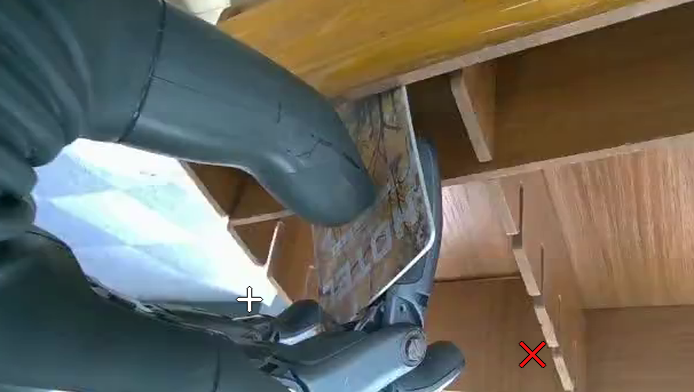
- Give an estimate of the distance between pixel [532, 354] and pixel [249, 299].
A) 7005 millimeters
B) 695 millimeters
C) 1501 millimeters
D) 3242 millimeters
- D)
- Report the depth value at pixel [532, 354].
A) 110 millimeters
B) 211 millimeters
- B)
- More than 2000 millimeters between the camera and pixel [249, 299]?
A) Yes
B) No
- A)
